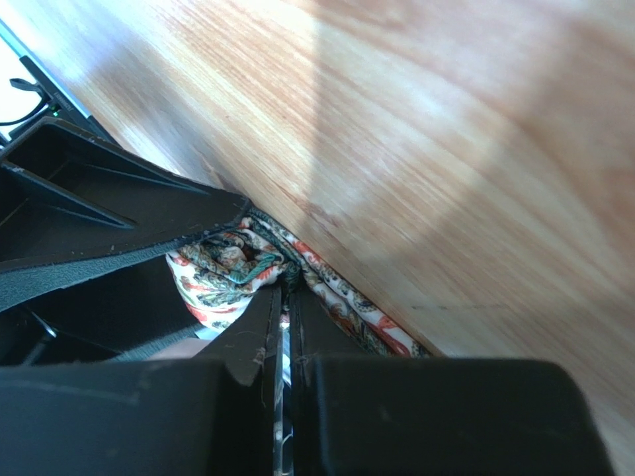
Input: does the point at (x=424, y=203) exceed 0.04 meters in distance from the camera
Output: Yep.
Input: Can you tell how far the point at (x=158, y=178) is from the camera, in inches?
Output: Around 5.7 inches.
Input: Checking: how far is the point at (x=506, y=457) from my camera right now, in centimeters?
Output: Around 3.0 centimeters.
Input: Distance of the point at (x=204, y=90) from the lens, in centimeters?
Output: Around 10.3 centimeters.
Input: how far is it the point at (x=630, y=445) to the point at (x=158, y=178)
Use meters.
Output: Around 0.138 meters.
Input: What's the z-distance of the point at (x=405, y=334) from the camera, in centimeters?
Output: Around 11.1 centimeters.
